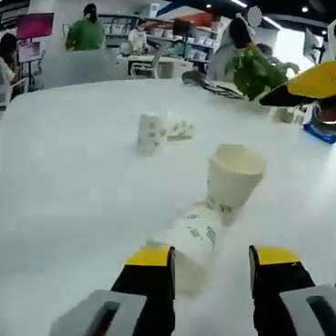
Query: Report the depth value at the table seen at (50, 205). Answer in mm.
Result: roughly 259 mm
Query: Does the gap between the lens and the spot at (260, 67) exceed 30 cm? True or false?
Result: true
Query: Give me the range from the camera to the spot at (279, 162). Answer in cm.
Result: roughly 42.3 cm
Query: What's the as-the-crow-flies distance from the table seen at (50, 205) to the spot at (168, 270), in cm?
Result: roughly 25.6 cm
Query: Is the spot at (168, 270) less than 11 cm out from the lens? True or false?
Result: true
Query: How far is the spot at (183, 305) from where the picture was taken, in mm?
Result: roughly 165 mm
